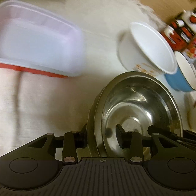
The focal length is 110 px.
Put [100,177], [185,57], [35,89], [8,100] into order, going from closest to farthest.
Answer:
[100,177] < [8,100] < [35,89] < [185,57]

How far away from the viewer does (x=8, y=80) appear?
13.4 centimetres

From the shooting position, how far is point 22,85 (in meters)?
0.15

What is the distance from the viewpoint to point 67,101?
0.593 ft

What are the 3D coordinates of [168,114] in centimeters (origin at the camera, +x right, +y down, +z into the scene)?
(11.8, 2.8, 16.2)

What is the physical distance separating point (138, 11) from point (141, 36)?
13.2 cm

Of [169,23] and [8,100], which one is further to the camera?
[169,23]

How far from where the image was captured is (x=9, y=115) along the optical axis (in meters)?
0.13

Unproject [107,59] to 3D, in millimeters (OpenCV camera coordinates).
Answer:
(21, -87, 244)

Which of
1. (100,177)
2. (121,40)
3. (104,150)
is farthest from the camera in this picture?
(121,40)

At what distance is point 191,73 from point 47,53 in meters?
0.43

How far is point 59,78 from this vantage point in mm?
185

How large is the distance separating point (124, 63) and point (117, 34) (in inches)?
4.38

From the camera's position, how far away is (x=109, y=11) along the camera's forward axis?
0.806 feet

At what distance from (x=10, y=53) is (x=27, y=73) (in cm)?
4.8

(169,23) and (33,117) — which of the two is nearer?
(33,117)

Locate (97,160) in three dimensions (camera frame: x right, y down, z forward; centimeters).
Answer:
(0.0, 3.7, 6.0)

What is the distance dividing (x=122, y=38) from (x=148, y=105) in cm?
21.0

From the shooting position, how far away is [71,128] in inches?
6.65

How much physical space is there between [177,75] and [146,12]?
25.2 cm

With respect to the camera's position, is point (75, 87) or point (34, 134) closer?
point (34, 134)

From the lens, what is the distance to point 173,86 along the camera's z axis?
28.2cm

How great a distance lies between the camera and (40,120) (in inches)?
6.11
